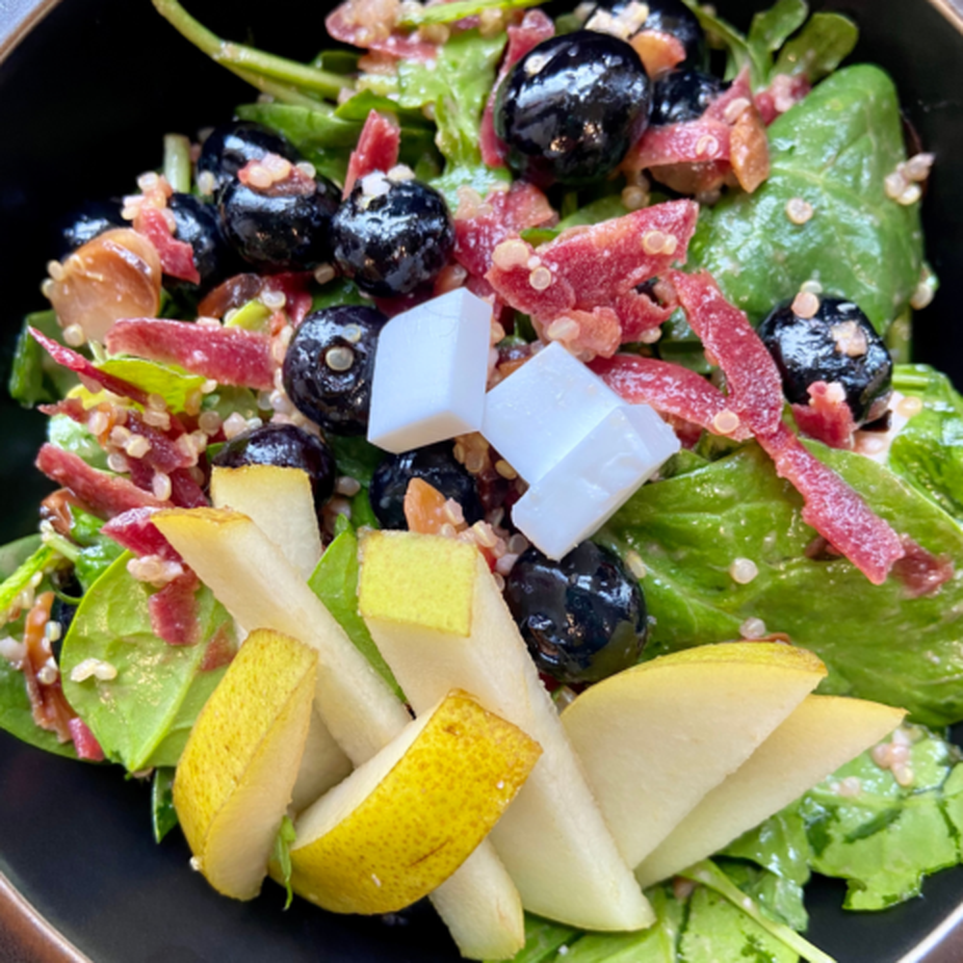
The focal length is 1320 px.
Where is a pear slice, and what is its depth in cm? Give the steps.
Location: (497, 667)
Opposite edges: (390, 532), (617, 929)
Size in pixels = sqrt((617 - 390)^2 + (929 - 532)^2) = 457 px
Actual size: about 4.7 cm
Distance = focal length * actual size / size in pixels = 1320 * 4.7 / 457 = 13.6 cm
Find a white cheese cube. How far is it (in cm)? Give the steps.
Location: (430, 372)
Opposite edges: (395, 453), (468, 291)
Size in pixels = sqrt((468 - 395)^2 + (453 - 291)^2) = 178 px
Actual size: about 2.0 cm
Distance = focal length * actual size / size in pixels = 1320 * 2.0 / 178 = 14.8 cm
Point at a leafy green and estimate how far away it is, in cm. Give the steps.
Location: (840, 199)
Opposite edges: (757, 320), (888, 78)
Size in pixels = sqrt((888 - 757)^2 + (320 - 78)^2) = 275 px
Actual size: about 3.4 cm
Distance = focal length * actual size / size in pixels = 1320 * 3.4 / 275 = 16.3 cm
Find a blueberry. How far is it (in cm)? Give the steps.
Location: (572, 108)
Opposite edges: (513, 168), (634, 51)
Size in pixels = sqrt((634 - 513)^2 + (168 - 51)^2) = 168 px
Actual size: about 2.0 cm
Distance = focal length * actual size / size in pixels = 1320 * 2.0 / 168 = 15.7 cm
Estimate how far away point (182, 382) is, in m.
0.155
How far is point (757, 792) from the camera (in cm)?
14.6
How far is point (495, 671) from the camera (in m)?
0.134
